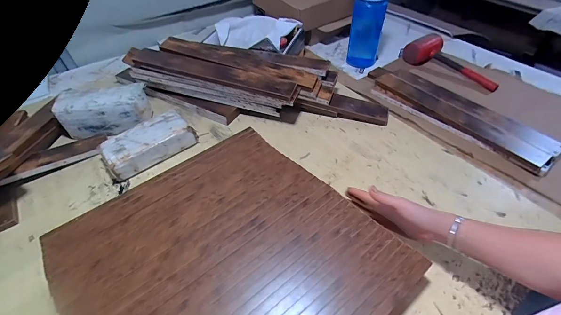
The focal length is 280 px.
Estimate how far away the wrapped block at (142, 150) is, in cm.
71.4
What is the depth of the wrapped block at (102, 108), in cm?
77.8
